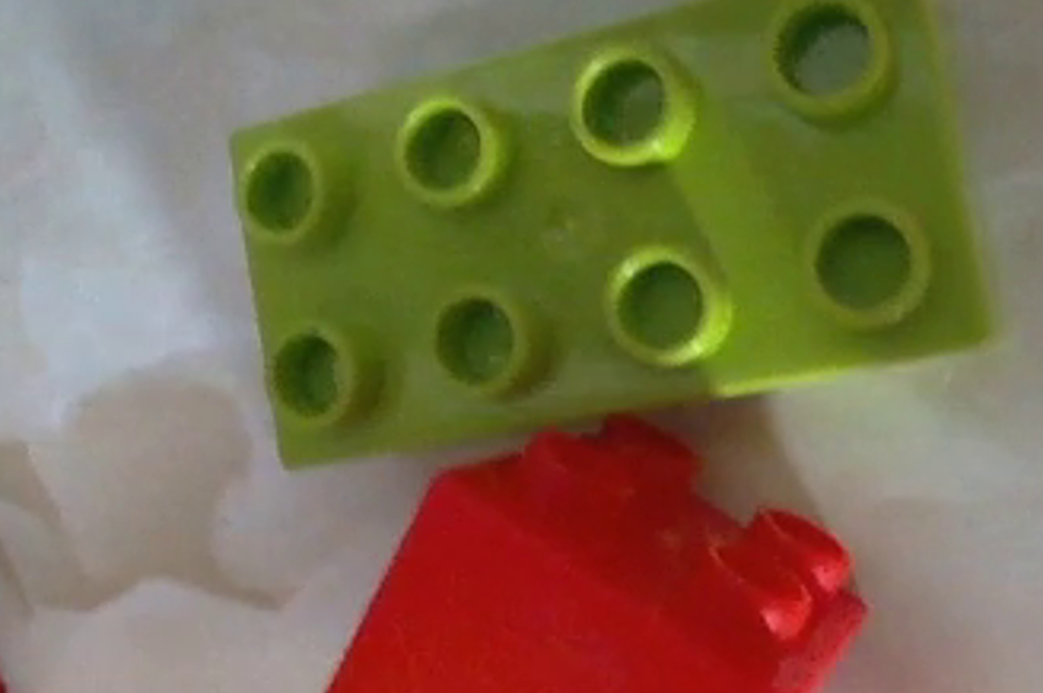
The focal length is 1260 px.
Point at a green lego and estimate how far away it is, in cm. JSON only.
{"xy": [694, 201], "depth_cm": 9.7}
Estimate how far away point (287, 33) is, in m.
0.133
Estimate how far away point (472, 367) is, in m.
0.104
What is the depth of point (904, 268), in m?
0.092
